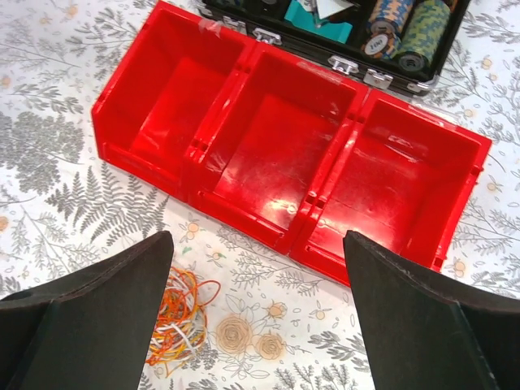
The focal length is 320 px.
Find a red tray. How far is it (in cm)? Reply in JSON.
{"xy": [277, 145], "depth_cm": 37.8}
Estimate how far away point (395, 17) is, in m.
0.35
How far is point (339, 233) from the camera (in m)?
0.36
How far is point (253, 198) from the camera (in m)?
0.37
